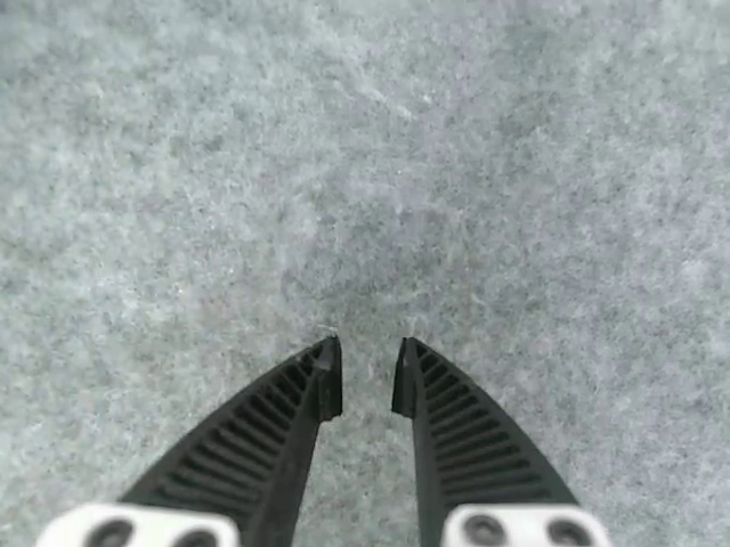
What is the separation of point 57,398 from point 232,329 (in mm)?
50

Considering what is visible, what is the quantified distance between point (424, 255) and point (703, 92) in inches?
3.92

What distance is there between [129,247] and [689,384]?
0.168 meters

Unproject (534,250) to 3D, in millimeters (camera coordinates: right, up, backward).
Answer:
(52, 6, -154)

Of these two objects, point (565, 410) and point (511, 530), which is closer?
point (511, 530)

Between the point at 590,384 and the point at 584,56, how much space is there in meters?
0.098

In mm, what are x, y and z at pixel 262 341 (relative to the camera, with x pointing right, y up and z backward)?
(-27, -21, -147)

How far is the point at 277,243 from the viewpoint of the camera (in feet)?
0.487

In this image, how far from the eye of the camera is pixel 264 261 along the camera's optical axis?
5.83 inches

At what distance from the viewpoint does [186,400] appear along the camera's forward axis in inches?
5.70

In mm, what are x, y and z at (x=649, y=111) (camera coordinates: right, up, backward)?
(88, 48, -157)

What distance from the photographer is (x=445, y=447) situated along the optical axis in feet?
0.312

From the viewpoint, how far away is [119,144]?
0.484 feet

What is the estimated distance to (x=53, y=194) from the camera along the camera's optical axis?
0.145 meters

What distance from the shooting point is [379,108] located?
0.499 ft

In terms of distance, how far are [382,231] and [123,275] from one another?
74mm

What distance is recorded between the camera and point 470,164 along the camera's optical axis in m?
0.153

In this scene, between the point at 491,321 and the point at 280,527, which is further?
the point at 491,321

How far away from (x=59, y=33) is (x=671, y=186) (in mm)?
184

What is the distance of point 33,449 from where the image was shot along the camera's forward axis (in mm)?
141

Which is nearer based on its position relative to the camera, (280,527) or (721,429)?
(280,527)
